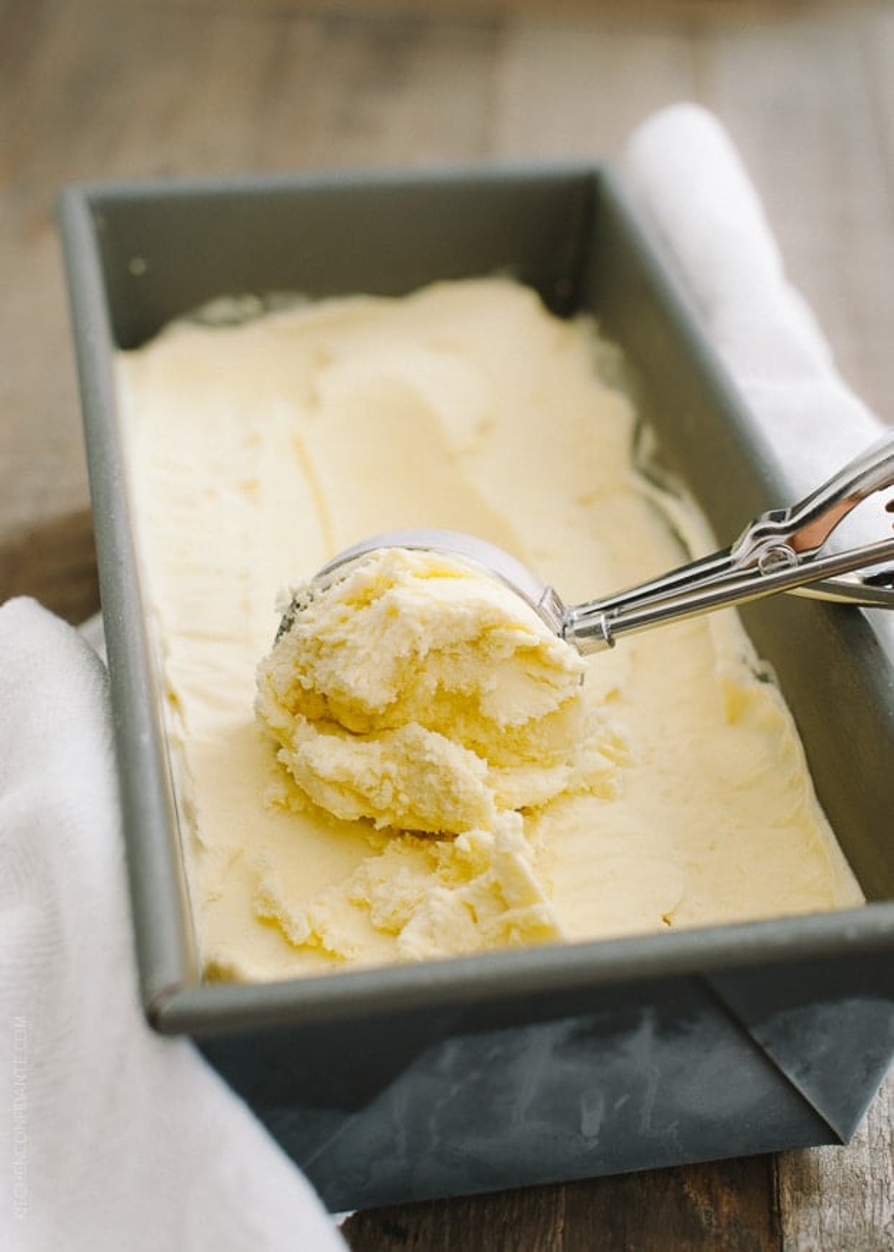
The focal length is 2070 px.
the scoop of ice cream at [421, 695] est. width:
0.058 m
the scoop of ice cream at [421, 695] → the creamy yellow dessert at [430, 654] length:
0.008 m
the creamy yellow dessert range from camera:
0.362 m
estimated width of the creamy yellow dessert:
0.106 m
